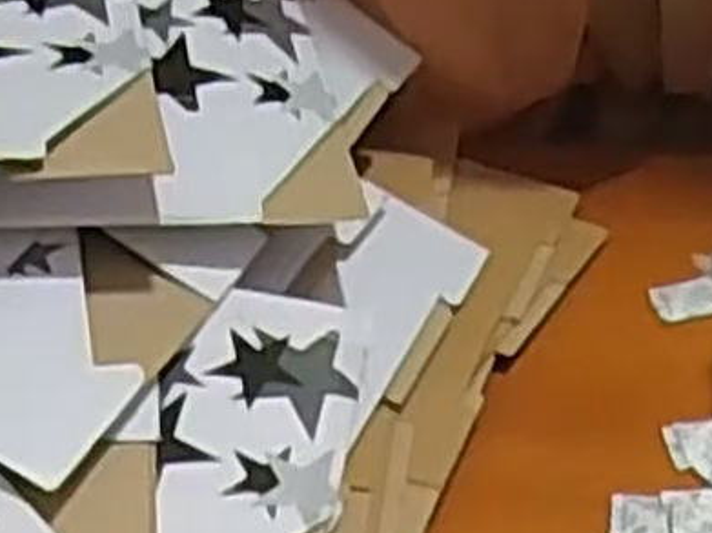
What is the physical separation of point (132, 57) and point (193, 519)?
24.2 centimetres

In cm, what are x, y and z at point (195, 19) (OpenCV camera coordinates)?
(-9.0, -13.8, 79.5)

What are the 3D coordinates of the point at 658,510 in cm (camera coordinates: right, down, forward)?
(15.4, 12.4, 70.9)

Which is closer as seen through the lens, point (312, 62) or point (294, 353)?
point (294, 353)

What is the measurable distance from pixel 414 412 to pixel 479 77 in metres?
0.280

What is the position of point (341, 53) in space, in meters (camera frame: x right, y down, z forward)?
(-0.009, -0.126, 0.843)

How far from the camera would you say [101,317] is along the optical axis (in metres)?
0.683

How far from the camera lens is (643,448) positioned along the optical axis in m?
0.745

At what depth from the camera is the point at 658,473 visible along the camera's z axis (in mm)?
732

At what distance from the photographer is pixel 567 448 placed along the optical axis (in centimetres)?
74.7

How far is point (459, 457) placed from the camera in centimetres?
73.8

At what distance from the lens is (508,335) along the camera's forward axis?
80.6 centimetres

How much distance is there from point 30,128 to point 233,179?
110 millimetres

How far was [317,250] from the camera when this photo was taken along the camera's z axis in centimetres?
78.8

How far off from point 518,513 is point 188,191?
0.235m

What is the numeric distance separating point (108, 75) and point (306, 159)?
11.5 centimetres

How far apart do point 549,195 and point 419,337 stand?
0.166 m

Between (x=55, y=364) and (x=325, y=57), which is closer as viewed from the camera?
(x=55, y=364)

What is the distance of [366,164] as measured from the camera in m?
0.883

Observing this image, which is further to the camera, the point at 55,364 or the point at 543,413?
the point at 543,413

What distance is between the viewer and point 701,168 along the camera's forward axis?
902mm
